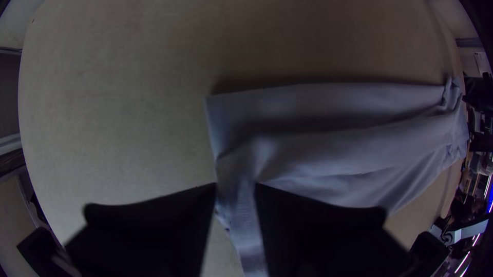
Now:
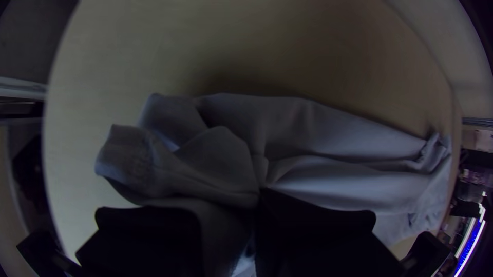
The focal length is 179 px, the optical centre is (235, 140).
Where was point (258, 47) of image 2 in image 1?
[98, 52]
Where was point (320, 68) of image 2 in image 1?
[148, 34]
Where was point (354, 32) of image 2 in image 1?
out of view
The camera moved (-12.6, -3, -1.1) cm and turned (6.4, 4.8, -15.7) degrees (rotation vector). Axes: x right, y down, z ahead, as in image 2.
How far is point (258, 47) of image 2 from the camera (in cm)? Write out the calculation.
Match in image 1: (98, 52)
Lens distortion: too large to triangulate
Depth by eye ≈ 12.0 cm
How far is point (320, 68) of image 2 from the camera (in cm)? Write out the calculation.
Match in image 1: (148, 34)
Lens distortion: too large to triangulate
Depth by eye ≈ 12.7 cm
